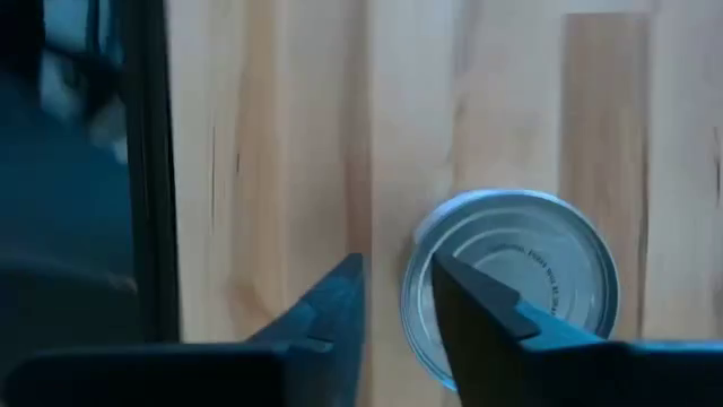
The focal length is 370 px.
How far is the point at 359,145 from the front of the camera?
16.9 centimetres

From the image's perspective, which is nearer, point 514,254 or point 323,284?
point 323,284

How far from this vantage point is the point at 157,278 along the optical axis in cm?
17.5

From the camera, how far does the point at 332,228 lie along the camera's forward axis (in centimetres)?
17.2

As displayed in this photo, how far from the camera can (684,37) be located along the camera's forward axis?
0.163 metres

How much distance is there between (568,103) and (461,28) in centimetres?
5.9

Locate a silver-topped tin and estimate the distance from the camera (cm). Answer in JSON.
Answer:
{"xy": [531, 271], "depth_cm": 14.4}

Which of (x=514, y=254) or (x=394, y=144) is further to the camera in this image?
(x=394, y=144)

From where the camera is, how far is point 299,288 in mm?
175

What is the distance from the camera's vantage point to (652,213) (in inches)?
6.67

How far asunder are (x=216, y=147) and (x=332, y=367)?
0.141 meters

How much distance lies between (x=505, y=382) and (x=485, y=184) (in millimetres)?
119

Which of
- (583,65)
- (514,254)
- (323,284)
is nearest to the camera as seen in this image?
(323,284)

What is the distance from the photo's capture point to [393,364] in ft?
0.583

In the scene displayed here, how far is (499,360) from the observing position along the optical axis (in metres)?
0.063

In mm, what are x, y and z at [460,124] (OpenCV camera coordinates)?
(41, -37, 167)

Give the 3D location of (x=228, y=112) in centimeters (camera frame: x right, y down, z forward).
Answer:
(-6.5, -4.3, 16.8)
